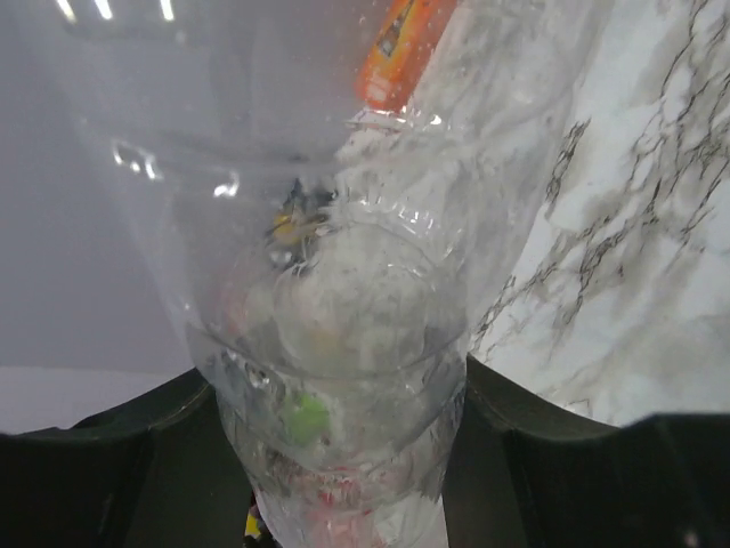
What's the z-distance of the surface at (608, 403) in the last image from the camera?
The camera's distance to the surface at (608, 403) in the last image comes out to 10.5 inches.
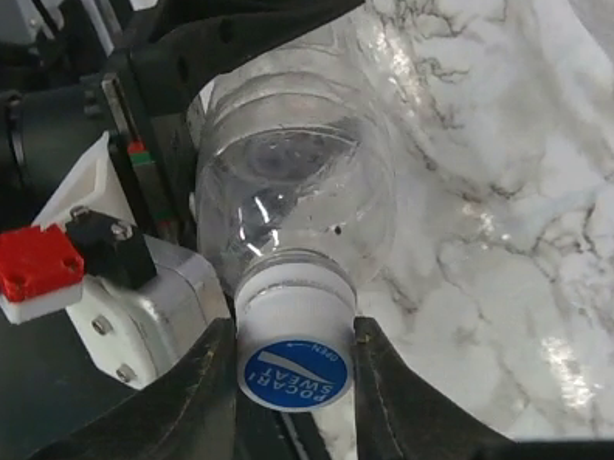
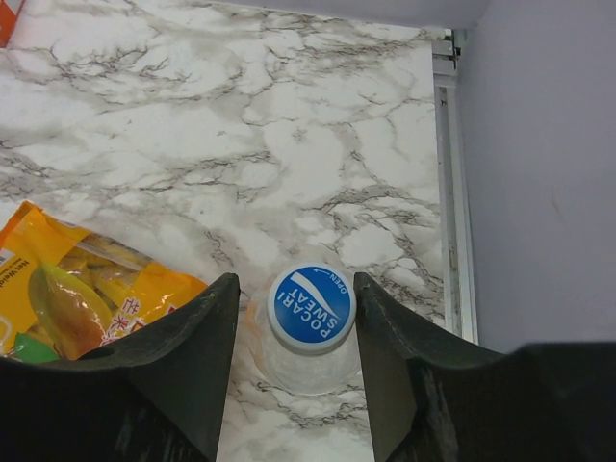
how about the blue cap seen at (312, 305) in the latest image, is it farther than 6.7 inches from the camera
No
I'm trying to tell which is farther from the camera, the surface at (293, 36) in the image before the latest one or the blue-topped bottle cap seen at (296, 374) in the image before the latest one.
Between the surface at (293, 36) in the image before the latest one and the blue-topped bottle cap seen at (296, 374) in the image before the latest one, the object deeper in the scene is the surface at (293, 36) in the image before the latest one.
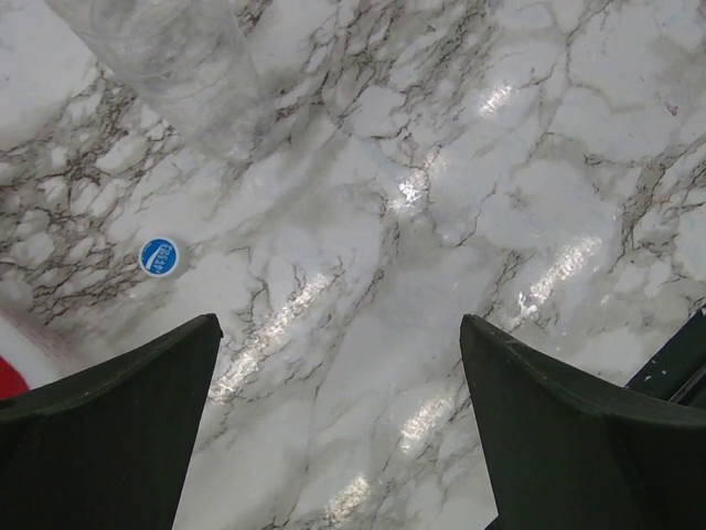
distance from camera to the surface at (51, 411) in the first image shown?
Looking through the camera, the surface at (51, 411) in the first image shown is about 22.8 inches away.
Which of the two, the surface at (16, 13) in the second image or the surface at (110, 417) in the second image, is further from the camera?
Of the surface at (16, 13) in the second image and the surface at (110, 417) in the second image, the more remote from the camera is the surface at (16, 13) in the second image.
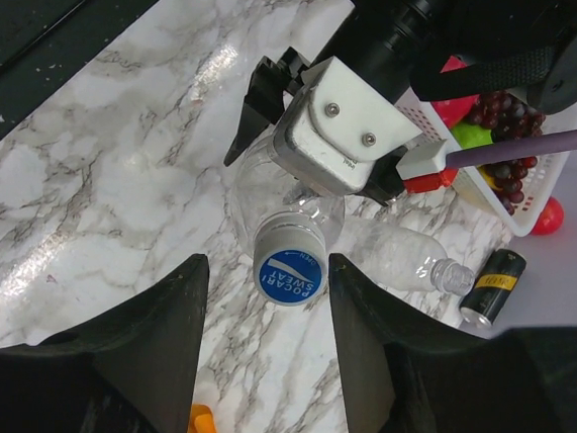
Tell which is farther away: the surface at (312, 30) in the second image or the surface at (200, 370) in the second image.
Ranking the surface at (312, 30) in the second image and the surface at (200, 370) in the second image by depth, the farther comes out as the surface at (312, 30) in the second image.
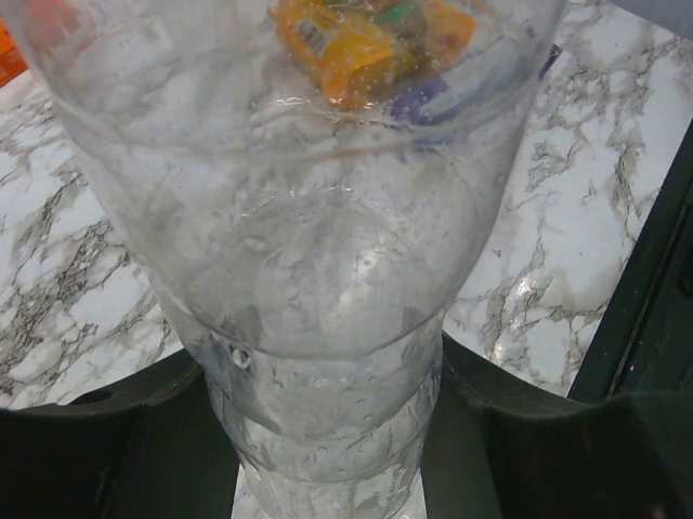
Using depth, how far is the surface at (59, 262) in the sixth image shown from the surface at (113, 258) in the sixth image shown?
In the real scene, the surface at (59, 262) in the sixth image shown and the surface at (113, 258) in the sixth image shown are separated by 1.8 inches, point to point.
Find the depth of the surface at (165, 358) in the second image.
The surface at (165, 358) in the second image lies at roughly 6.6 inches from the camera.
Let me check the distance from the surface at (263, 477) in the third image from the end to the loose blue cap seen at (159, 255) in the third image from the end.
The segment joining the surface at (263, 477) in the third image from the end and the loose blue cap seen at (159, 255) in the third image from the end has a length of 6.6 inches.
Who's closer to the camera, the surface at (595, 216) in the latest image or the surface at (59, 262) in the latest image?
When the surface at (595, 216) in the latest image and the surface at (59, 262) in the latest image are compared by distance to the camera, the closer is the surface at (59, 262) in the latest image.
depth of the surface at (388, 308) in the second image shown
The surface at (388, 308) in the second image shown appears at a camera distance of 16.3 inches.
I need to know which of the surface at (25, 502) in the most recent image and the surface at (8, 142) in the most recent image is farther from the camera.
Depth comparison of the surface at (25, 502) in the most recent image and the surface at (8, 142) in the most recent image: the farther is the surface at (8, 142) in the most recent image.
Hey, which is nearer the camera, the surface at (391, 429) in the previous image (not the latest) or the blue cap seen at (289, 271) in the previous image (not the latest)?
Comparing the surface at (391, 429) in the previous image (not the latest) with the blue cap seen at (289, 271) in the previous image (not the latest), the nearer to the camera is the surface at (391, 429) in the previous image (not the latest).
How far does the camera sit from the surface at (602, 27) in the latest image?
The picture puts the surface at (602, 27) in the latest image at a depth of 20.7 inches.
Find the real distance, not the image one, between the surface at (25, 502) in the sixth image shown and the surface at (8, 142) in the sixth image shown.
The actual distance between the surface at (25, 502) in the sixth image shown and the surface at (8, 142) in the sixth image shown is close to 18.9 inches.
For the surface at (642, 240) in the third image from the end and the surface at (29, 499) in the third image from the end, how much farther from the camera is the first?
Along the optical axis, the surface at (642, 240) in the third image from the end is offset behind the surface at (29, 499) in the third image from the end by 9.2 inches.
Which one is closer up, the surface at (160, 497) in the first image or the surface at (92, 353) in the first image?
Of the surface at (160, 497) in the first image and the surface at (92, 353) in the first image, the one in front from the camera's view is the surface at (160, 497) in the first image.
